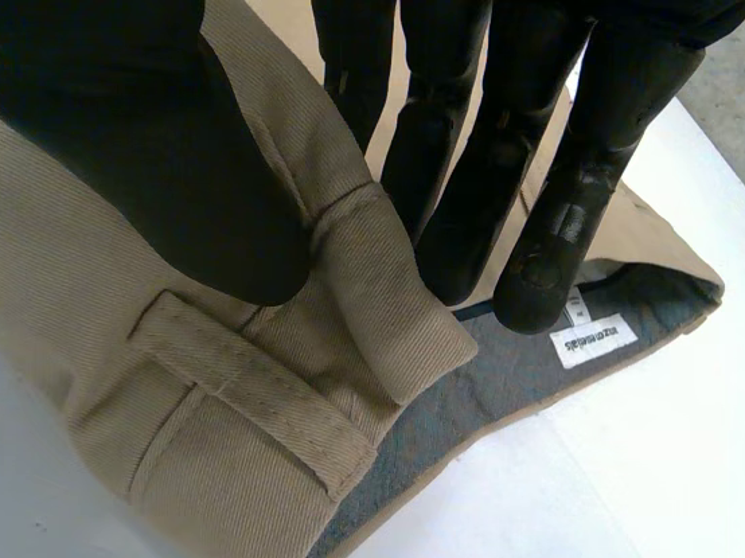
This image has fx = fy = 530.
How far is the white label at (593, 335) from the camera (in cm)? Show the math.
Real size ~ 1.7 cm
Edges: (588, 323), (601, 356)
Size in pixels = sqrt((601 - 588)**2 + (356 - 323)**2) = 35 px
Distance = focal length * real size / size in pixels = 530 * 1.7 / 35 = 25.7 cm
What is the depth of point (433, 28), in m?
0.121
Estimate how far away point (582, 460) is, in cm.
21.6
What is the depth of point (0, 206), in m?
0.097
